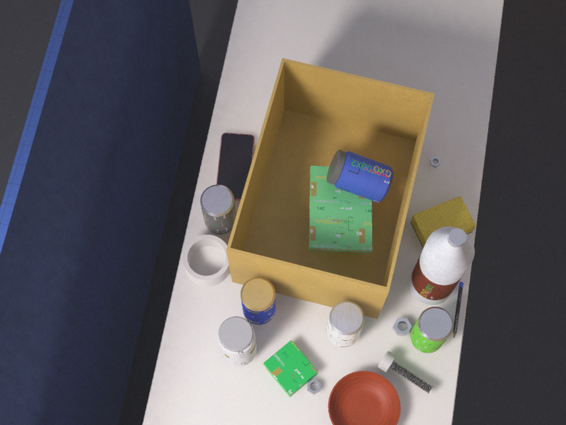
[request] The point at (450,213) is how far from the camera?
1: 4.3 m
2: 2.0 m
3: 2.9 m
4: 1.3 m
[reply] 2: 2.0 m
[request] Please report the distance between the lens and the point at (318,390).
1: 0.7 m
2: 1.1 m
3: 1.9 m
[reply] 3: 1.9 m
[request] What distance is the bowl located at (364,400) from the camera at?
1: 1.9 m
2: 0.2 m
3: 0.4 m
4: 0.9 m
[reply] 1: 1.9 m
[request] The point at (472,20): more than 4.5 m from the lens or not?
1: Yes
2: No
[reply] 2: No
[request] Taking depth into account, what's the distance between the bowl located at (364,400) and the can located at (431,329)? No need to be exact.
[reply] 0.2 m.
